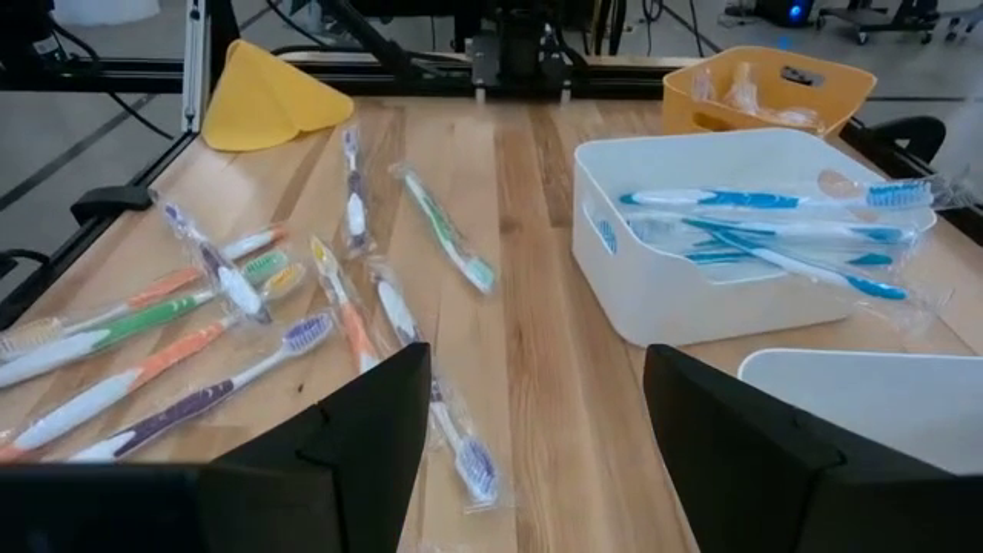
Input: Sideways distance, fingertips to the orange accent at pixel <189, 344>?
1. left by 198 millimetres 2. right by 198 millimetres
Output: 1.
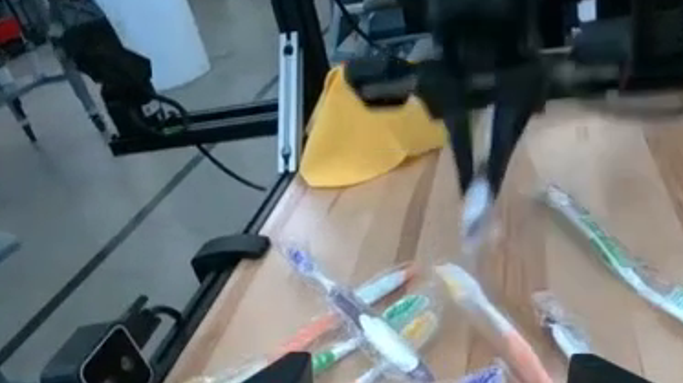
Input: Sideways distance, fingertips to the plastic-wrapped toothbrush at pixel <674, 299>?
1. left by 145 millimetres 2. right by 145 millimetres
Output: 2.
